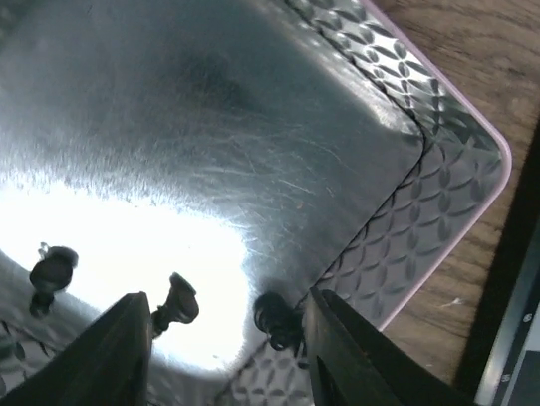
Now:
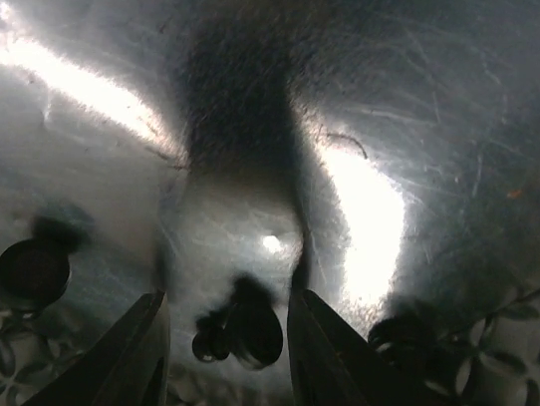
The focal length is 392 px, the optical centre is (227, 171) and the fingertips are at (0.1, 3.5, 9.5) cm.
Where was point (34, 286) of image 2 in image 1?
[54, 277]
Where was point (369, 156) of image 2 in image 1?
[228, 192]
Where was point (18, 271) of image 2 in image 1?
[46, 269]
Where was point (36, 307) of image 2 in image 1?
[55, 287]
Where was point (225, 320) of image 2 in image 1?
[166, 303]
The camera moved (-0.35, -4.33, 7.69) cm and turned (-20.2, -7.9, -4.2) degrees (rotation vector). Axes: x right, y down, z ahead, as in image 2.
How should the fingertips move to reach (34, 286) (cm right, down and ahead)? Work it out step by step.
In image 1: (54, 277)
Lens distortion: small
Corrected for the turn = (54, 277) rotated by (20.2, 7.9, 4.2) degrees = (117, 124)
Disparity in y = 124 - 286 = -162 px
Pixels from centre = 124 - 171 = -47 px
Depth = (focal length * move down - pixels from centre * move ahead) / disparity = (392 * (-4.33) - (-47) * 7.69) / (-162) = (-1697.36 - (-361.43)) / (-162) = -1335.93 / (-162) = 8.2 cm
Right of the camera = (x - centre x) * depth / focal length = (34 - 227) * 8.2 / 392 = -4.0 cm
Down from the camera = (y - centre y) * depth / focal length = (286 - 171) * 8.2 / 392 = 2.4 cm
Offset = (right, down, depth) - fingertips = (-4.0, 2.4, 8.2) - (0.1, 3.5, 9.5) = (-4.1, -1.1, -1.3) cm
If I closed now, would that point be between the fingertips? maybe
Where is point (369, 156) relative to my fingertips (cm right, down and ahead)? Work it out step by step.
In image 1: (228, 192)
Lens distortion: small
Corrected for the turn = (228, 192) rotated by (20.2, 7.9, 4.2) degrees = (288, 52)
Disparity in y = 52 - 156 = -104 px
Pixels from centre = 52 - 171 = -119 px
Depth = (focal length * move down - pixels from centre * move ahead) / disparity = (392 * (-4.33) - (-119) * 7.69) / (-104) = (-1697.36 - (-915.11)) / (-104) = -782.25 / (-104) = 7.5 cm
Right of the camera = (x - centre x) * depth / focal length = (369 - 227) * 7.5 / 392 = 2.7 cm
Down from the camera = (y - centre y) * depth / focal length = (156 - 171) * 7.5 / 392 = -0.3 cm
Offset = (right, down, depth) - fingertips = (2.7, -0.3, 7.5) - (0.1, 3.5, 9.5) = (2.6, -3.8, -2.0) cm
If I closed now, would that point be between the fingertips? no
